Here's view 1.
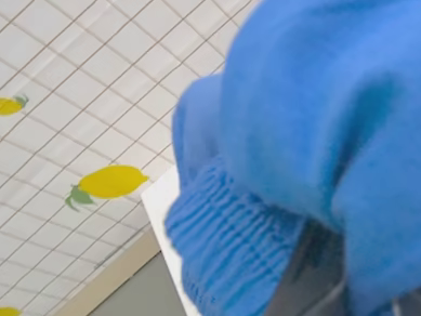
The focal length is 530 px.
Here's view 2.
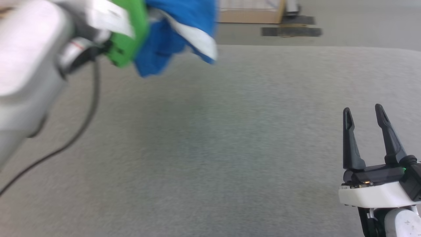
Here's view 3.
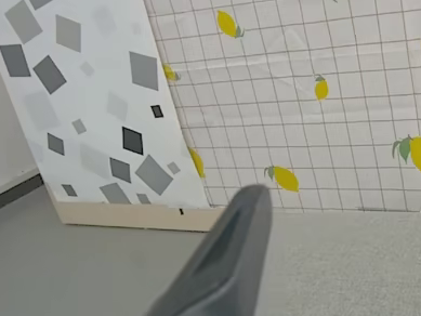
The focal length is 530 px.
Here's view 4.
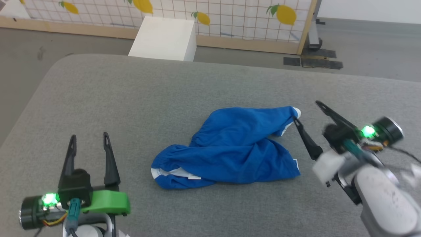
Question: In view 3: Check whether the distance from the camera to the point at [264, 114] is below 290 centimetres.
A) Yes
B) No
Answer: A) Yes

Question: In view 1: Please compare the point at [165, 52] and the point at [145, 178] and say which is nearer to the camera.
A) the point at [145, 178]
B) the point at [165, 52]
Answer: B) the point at [165, 52]

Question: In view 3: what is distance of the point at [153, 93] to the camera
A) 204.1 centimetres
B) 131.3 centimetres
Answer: B) 131.3 centimetres

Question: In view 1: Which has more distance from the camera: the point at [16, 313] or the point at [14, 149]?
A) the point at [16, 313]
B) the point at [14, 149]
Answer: A) the point at [16, 313]

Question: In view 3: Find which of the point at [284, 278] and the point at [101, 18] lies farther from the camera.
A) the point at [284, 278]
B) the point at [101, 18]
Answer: B) the point at [101, 18]

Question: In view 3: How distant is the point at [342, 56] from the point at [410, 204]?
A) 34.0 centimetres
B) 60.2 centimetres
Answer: A) 34.0 centimetres

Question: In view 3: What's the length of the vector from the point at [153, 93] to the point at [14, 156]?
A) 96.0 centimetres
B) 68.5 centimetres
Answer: A) 96.0 centimetres

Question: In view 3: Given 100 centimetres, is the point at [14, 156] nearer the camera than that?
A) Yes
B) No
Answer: B) No

